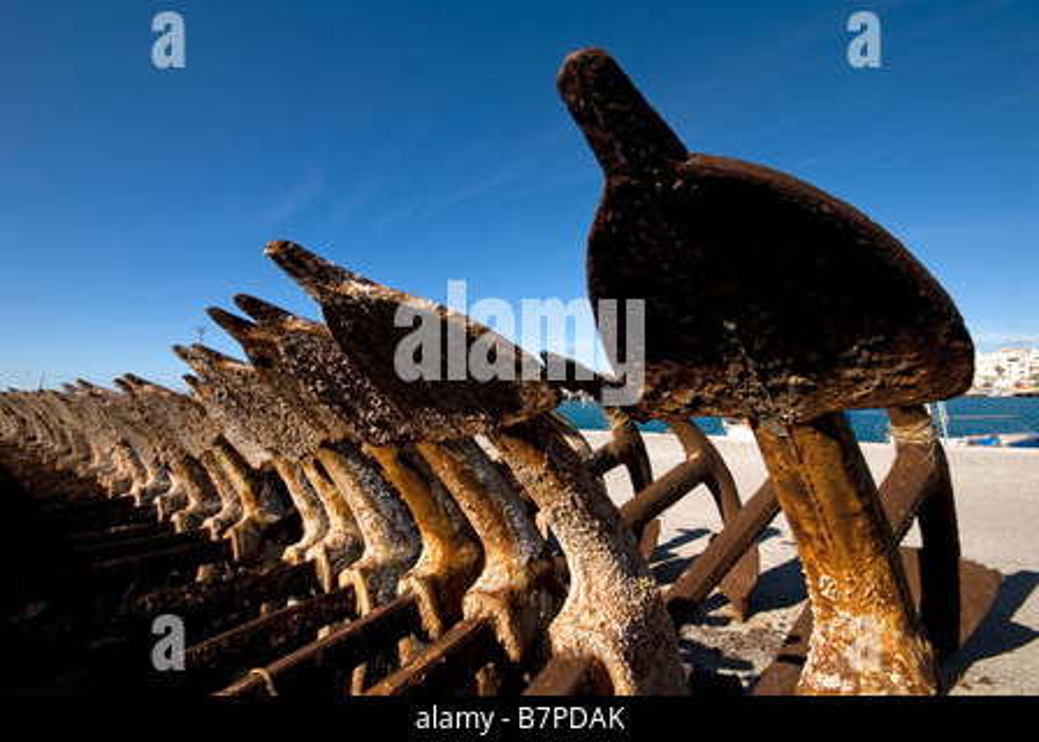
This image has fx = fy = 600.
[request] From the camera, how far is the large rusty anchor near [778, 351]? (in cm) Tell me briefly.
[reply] Estimated at 74.7 cm.
